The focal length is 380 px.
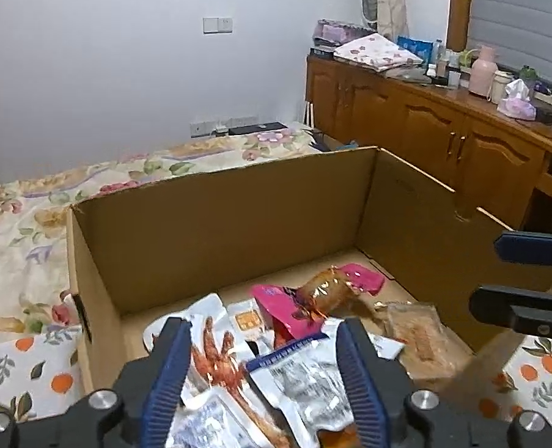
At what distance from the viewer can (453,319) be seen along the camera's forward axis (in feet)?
1.07

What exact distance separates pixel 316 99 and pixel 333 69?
0.26m

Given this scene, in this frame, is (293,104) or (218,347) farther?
(293,104)

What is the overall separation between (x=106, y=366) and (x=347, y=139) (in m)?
2.07

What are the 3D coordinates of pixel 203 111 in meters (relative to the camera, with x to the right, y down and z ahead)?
(-0.417, -0.652, 2.079)

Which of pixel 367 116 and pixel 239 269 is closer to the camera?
pixel 239 269

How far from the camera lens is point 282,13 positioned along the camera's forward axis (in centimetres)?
196.9

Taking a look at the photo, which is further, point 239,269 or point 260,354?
point 239,269

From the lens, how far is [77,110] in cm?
169.9

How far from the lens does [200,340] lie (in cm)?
28.6

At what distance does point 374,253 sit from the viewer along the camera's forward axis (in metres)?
0.41

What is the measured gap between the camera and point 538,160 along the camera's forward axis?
3.593 ft

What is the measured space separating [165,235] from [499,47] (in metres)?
1.94

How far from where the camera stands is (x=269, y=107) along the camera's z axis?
2.28 m

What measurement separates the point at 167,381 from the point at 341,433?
0.613ft

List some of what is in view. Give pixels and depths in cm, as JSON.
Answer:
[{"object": "cardboard box", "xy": [219, 216], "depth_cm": 32.8}]

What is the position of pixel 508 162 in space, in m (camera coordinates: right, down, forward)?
(0.881, -0.234, 1.216)

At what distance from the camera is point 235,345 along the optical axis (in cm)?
28.4
